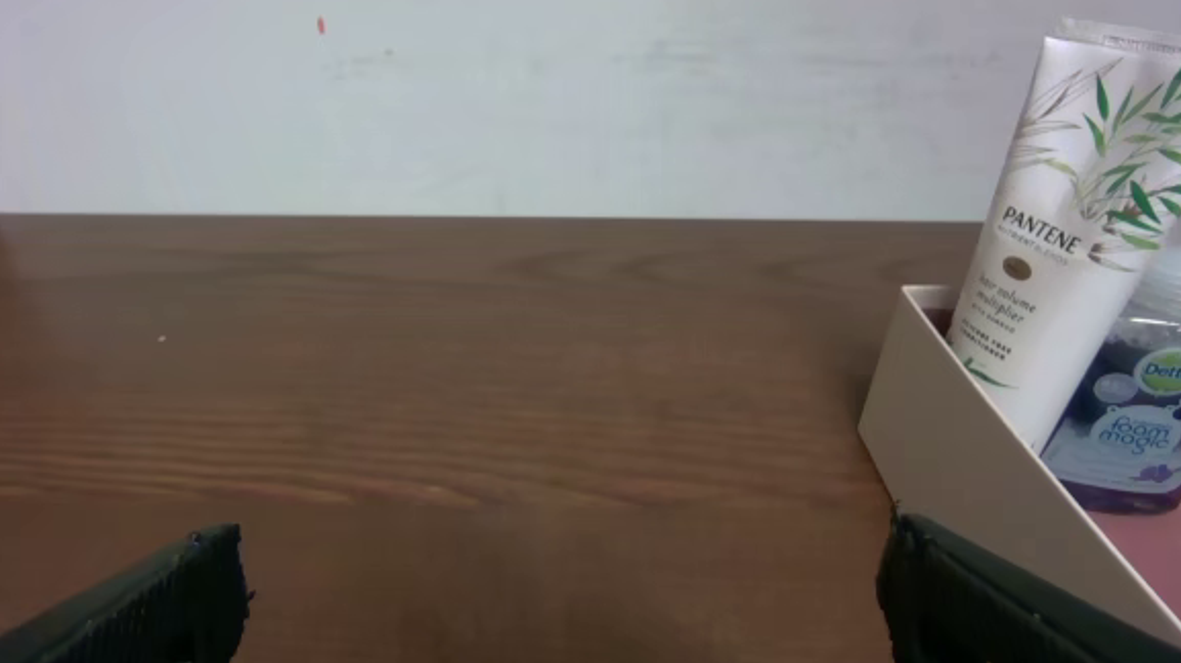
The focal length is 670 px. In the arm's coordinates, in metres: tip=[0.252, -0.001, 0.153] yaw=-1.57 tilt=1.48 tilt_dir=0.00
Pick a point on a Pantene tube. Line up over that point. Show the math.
Pantene tube: pixel (1098, 191)
Spot straight below the gripper: below the picture
Gap right in the picture ≈ 0.189 m
Gap up in the picture ≈ 0.154 m
Picture right, in the arm's axes = (cos(yaw), sin(yaw)) = (cos(-1.57), sin(-1.57)) = (0.001, -1.000)
Picture up, in the arm's axes = (-sin(yaw), cos(yaw)) = (1.000, 0.001)
Move = gap right · picture right + gap up · picture up = 0.189 · (0.001, -1.000) + 0.154 · (1.000, 0.001) = (0.154, -0.189) m
Target = tip + move = (0.252, -0.001) + (0.154, -0.189) = (0.406, -0.190) m
Distance to move = √(0.154² + (-0.189)²) = 0.244 m
Lined up before the move (within 0.02 m)? 0.244 ≥ 0.02, so no
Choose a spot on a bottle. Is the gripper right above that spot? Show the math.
Bottle: pixel (1124, 443)
Spot straight below the gripper: below the picture
Gap right in the picture ≈ 0.257 m
Gap up in the picture ≈ 0.157 m
Picture right, in the arm's axes = (cos(yaw), sin(yaw)) = (cos(-1.57), sin(-1.57)) = (0.001, -1.000)
Picture up, in the arm's axes = (-sin(yaw), cos(yaw)) = (1.000, 0.001)
Move = gap right · picture right + gap up · picture up = 0.257 · (0.001, -1.000) + 0.157 · (1.000, 0.001) = (0.157, -0.257) m
Target = tip + move = (0.252, -0.001) + (0.157, -0.257) = (0.409, -0.258) m
Distance to move = √(0.157² + (-0.257)²) = 0.301 m
Lined up (within 0.02 m)? 0.301 ≥ 0.02, so no
